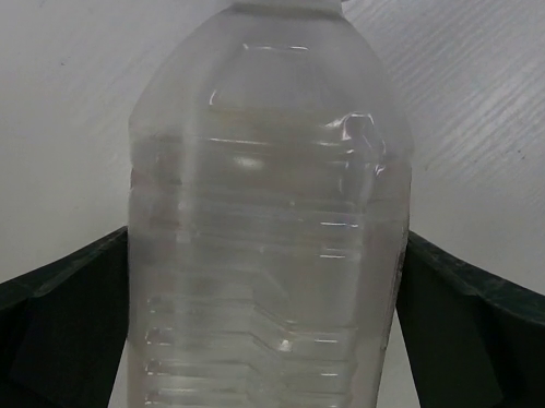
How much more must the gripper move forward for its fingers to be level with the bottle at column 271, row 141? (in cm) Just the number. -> 1.5
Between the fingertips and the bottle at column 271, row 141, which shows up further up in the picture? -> the bottle at column 271, row 141
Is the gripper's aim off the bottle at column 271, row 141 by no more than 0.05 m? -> yes
